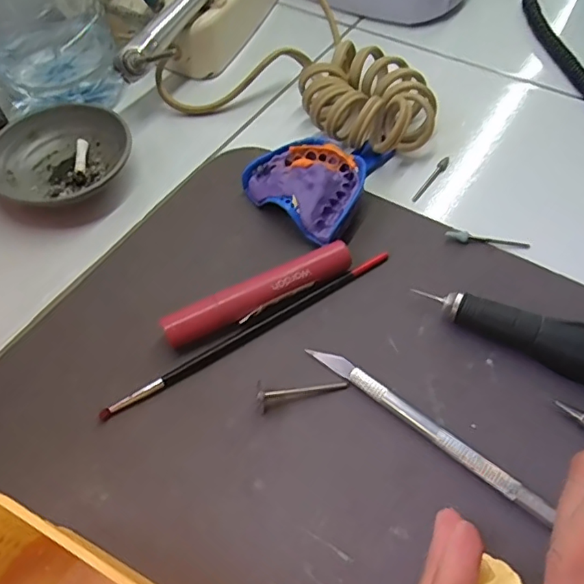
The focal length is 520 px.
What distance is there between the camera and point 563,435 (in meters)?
0.239

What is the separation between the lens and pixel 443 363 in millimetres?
263

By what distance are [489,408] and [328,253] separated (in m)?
0.112

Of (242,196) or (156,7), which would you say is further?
(156,7)

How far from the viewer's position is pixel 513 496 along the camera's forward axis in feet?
0.725

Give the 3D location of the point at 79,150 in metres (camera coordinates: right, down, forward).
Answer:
(-0.140, -0.093, 0.346)

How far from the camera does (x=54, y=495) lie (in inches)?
9.16

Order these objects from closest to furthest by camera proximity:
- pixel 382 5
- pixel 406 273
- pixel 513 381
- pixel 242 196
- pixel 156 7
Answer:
pixel 513 381 → pixel 406 273 → pixel 242 196 → pixel 156 7 → pixel 382 5

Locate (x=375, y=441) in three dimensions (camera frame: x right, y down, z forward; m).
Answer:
(0.039, 0.069, 0.242)

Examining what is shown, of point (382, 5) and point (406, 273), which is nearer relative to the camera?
point (406, 273)

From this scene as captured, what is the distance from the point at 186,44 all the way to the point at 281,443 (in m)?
0.300

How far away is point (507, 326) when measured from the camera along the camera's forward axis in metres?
0.253

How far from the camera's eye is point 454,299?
0.876 ft

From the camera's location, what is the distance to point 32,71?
388 mm

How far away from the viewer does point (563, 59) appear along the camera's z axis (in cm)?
39.7

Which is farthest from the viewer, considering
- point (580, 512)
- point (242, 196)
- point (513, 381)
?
point (242, 196)

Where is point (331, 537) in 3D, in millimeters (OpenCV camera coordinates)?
(16, 103, 219)

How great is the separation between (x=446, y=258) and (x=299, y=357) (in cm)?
10.5

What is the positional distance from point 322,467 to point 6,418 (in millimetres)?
158

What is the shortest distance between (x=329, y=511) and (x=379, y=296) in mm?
116

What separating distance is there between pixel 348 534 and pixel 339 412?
5.4 centimetres

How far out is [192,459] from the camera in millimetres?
240

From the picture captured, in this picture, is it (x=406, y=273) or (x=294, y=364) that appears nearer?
(x=294, y=364)
